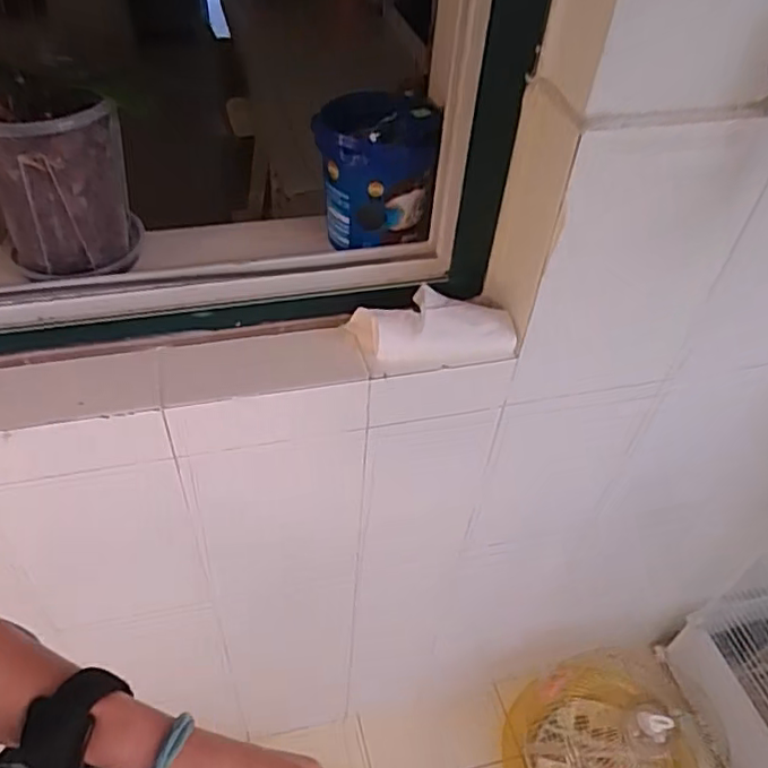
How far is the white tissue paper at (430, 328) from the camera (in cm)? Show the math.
Edges: (350, 335), (510, 317)
Actual span ≈ 16.3 cm
Span in the image = √((510 - 350)² + (335 - 317)²) = 161 px
Focal length ≈ 670 px
Depth = focal length · actual span / span in the image = 670 · 16.3 / 161 = 67.8 cm
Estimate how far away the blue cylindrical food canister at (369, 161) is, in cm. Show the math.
Edges: (374, 91), (374, 248)
Actual span ≈ 17.1 cm
Span in the image = 248 - 91 = 157 px
Depth = focal length · actual span / span in the image = 670 · 17.1 / 157 = 73.0 cm
